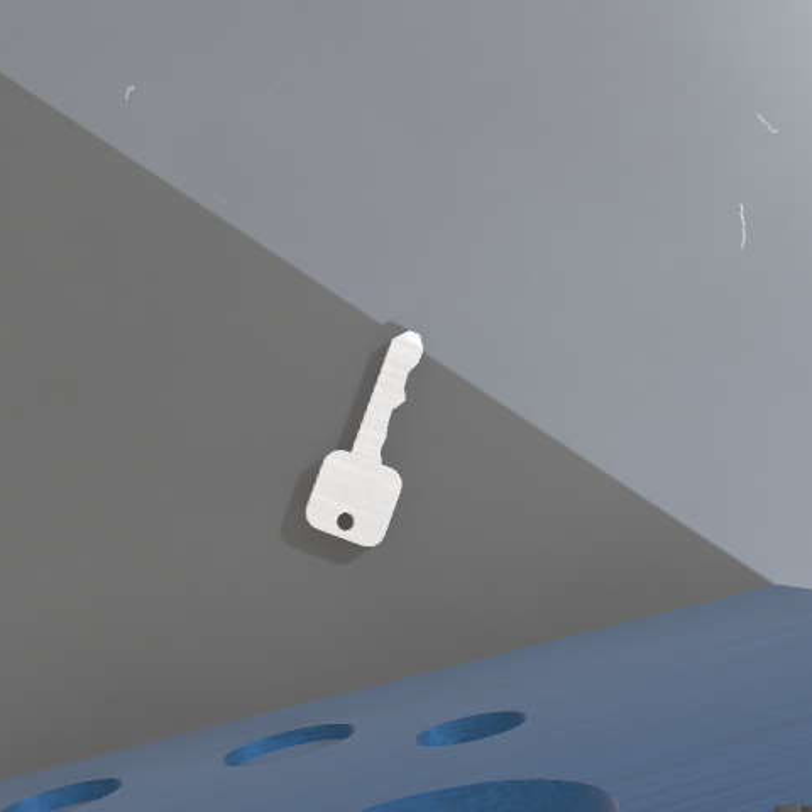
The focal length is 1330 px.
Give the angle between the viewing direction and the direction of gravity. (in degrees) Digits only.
10
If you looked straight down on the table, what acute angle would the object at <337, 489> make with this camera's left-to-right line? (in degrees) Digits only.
70
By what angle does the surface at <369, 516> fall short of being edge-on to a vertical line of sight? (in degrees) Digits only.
90
